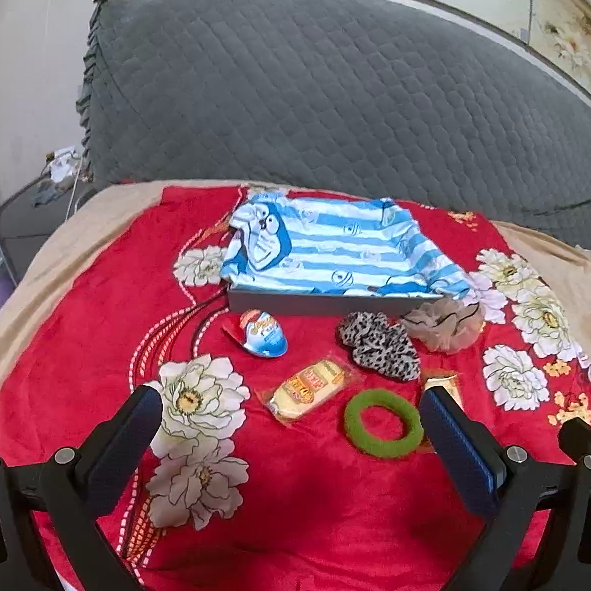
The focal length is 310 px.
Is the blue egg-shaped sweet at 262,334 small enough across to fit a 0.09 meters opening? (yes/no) yes
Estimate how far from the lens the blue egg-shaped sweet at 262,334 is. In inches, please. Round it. Looks like 13 inches.
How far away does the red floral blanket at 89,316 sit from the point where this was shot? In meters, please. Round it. I'd say 0.34 meters.
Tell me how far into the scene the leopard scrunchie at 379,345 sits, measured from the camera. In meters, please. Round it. Depth: 0.33 meters.
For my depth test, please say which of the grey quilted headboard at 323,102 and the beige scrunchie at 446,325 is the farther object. Probably the grey quilted headboard.
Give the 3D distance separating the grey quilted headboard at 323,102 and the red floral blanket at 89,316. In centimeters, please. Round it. I'd say 69 centimeters.
